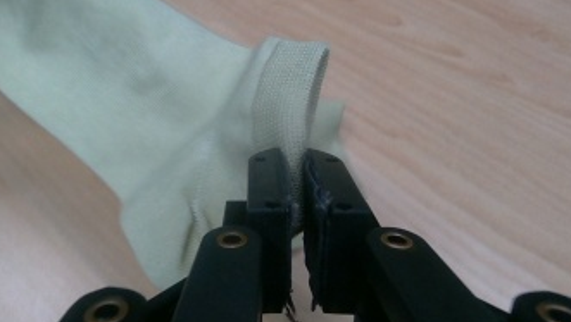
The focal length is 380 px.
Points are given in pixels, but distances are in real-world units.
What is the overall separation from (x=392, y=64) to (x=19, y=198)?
9.92 inches

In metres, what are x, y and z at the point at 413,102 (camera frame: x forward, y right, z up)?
(0.258, 0.084, 0.039)

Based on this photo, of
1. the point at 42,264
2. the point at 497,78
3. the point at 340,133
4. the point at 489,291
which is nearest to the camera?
the point at 42,264

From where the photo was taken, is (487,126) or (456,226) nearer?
(456,226)

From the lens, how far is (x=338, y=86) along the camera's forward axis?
0.258 m

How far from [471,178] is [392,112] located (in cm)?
6.2

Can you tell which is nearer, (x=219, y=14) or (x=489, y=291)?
(x=489, y=291)

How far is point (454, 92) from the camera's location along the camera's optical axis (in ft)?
0.872

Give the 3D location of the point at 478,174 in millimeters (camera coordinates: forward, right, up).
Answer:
(236, 116, -8)

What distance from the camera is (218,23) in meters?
0.278

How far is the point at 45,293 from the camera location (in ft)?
0.576

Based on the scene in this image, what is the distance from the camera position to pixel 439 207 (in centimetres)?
22.2

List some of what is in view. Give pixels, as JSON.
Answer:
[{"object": "ribbed cuff band", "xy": [288, 88]}]

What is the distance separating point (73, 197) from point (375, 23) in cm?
24.3

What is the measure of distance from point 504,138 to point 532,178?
0.029 m

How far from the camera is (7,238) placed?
18.5 centimetres

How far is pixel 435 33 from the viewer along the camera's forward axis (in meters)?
0.293

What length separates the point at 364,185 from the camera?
22.4 centimetres
